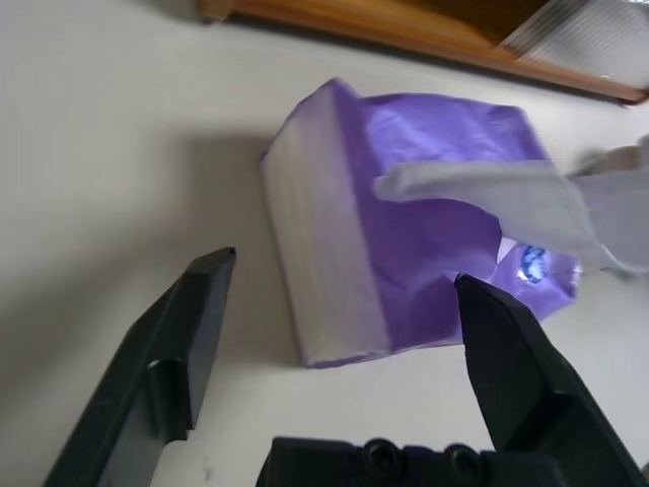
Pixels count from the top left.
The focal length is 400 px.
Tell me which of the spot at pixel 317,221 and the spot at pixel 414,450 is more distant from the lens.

the spot at pixel 317,221

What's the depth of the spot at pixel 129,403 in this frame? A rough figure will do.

6 cm

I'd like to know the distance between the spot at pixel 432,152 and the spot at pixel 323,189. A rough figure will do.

4 cm

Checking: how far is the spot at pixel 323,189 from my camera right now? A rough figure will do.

12 cm

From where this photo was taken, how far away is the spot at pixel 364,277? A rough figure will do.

11 cm

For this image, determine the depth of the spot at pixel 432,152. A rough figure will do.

13 cm

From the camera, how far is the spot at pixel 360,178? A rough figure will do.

11 cm

